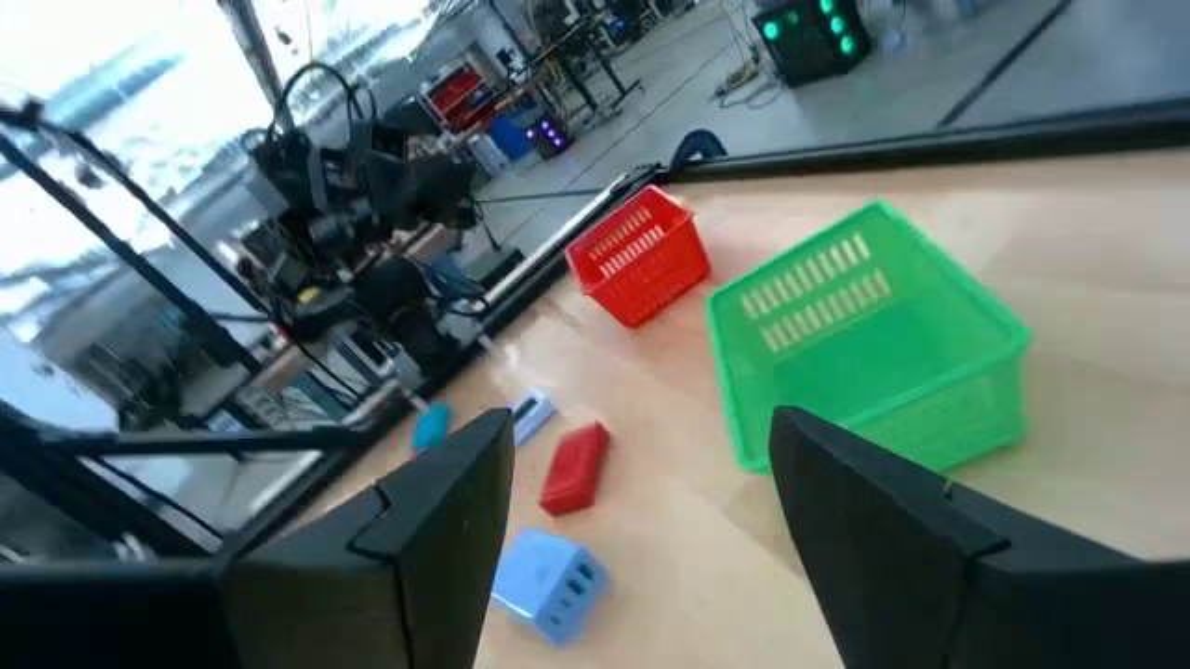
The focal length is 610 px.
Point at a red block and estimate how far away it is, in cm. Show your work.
Pixel: (571, 480)
Endpoints: (562, 514), (589, 425)
Size in the image = √((589 − 562)² + (514 − 425)²) = 93 px
True size ≈ 6.4 cm
Depth = focal length × true size / size in the image = 610 × 6.4 / 93 = 42.0 cm
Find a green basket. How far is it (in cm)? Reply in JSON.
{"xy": [861, 333], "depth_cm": 34.2}
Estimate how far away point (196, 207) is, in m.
4.565
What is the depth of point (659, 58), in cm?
544.1
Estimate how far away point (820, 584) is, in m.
0.089
